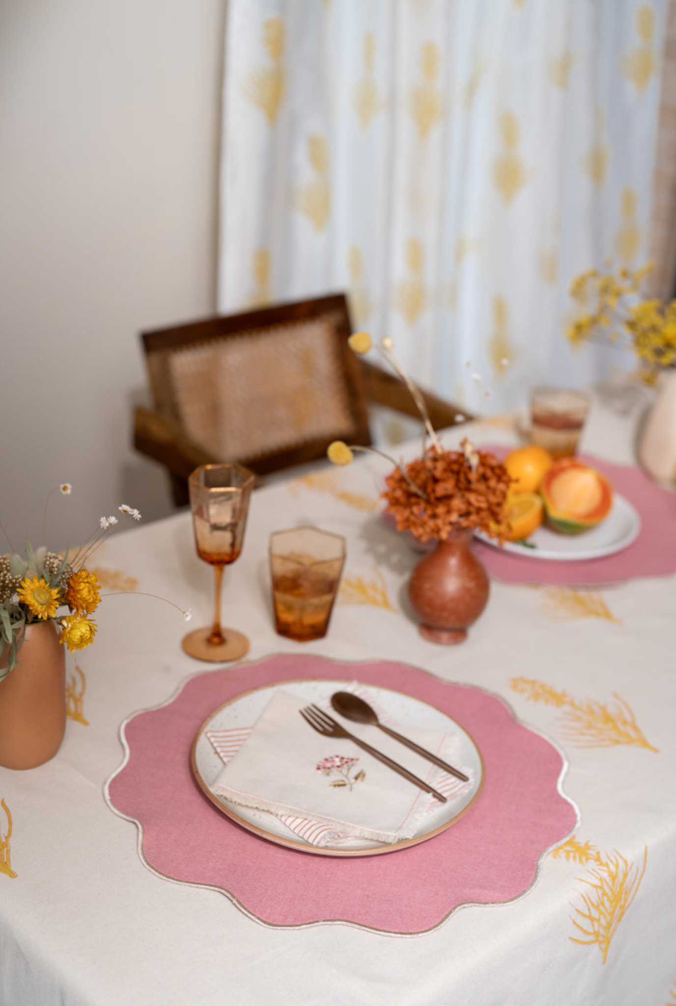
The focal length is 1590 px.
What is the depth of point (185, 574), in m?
1.567
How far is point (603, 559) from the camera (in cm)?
165.5
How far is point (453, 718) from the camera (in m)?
1.338
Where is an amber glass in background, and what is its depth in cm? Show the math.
Pixel: (219, 547)
Endpoints: (215, 660), (221, 465)
Size in pixels = sqrt((221 - 215)^2 + (660 - 465)^2) = 195 px
Actual size: about 17.2 cm
Distance = focal length * actual size / size in pixels = 1590 * 17.2 / 195 = 140.2 cm
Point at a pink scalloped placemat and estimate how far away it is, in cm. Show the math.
Pixel: (331, 880)
Endpoints: (106, 792), (573, 828)
Size in pixels = sqrt((573 - 106)^2 + (828 - 792)^2) = 468 px
Actual size: about 36.0 cm
Distance = focal length * actual size / size in pixels = 1590 * 36.0 / 468 = 122.3 cm
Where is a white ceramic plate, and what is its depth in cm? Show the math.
Pixel: (322, 693)
Endpoints: (191, 753), (483, 771)
Size in pixels = sqrt((483 - 191)^2 + (771 - 753)^2) = 293 px
Actual size: about 24.2 cm
Distance = focal length * actual size / size in pixels = 1590 * 24.2 / 293 = 131.3 cm
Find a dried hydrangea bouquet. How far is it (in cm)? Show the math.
Pixel: (439, 516)
Endpoints: (388, 338), (464, 637)
Size in pixels = sqrt((464 - 388)^2 + (637 - 338)^2) = 309 px
Actual size: about 27.7 cm
Distance = focal length * actual size / size in pixels = 1590 * 27.7 / 309 = 142.5 cm
